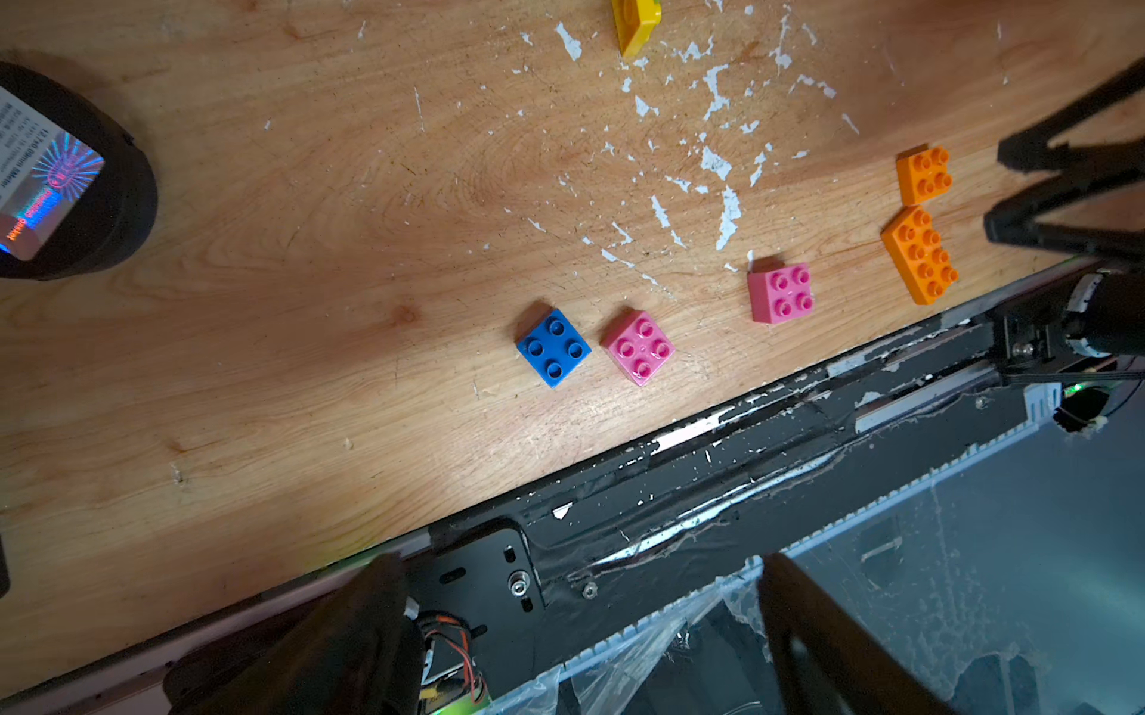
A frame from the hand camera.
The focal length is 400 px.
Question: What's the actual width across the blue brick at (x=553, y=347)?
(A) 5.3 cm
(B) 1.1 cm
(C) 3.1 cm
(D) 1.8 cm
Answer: (C)

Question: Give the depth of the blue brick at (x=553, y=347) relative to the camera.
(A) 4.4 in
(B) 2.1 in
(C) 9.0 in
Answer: (C)

